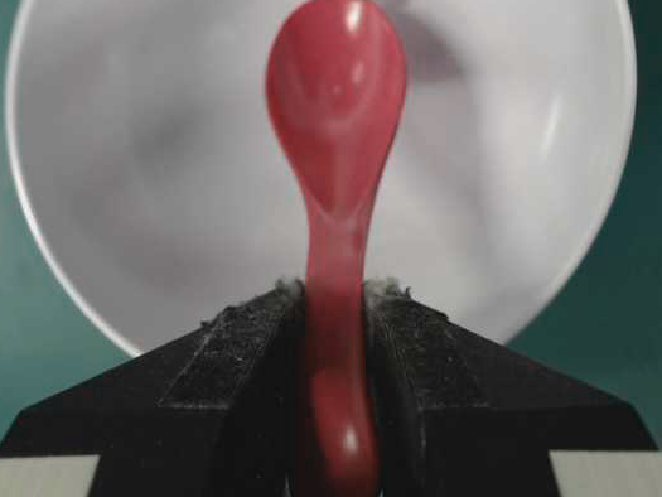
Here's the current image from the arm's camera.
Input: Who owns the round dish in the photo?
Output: The photo can't tell us who owns the dish.
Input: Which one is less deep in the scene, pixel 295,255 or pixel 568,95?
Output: Pixel 568,95.
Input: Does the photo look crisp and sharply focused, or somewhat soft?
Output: The photo looks somewhat soft and blurry.
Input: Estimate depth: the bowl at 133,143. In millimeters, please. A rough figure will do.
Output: Roughly 247 mm.
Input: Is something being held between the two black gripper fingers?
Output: Yes, something is held there.
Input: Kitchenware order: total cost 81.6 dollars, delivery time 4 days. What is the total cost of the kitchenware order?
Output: The total cost of the order is 81.6 dollars.
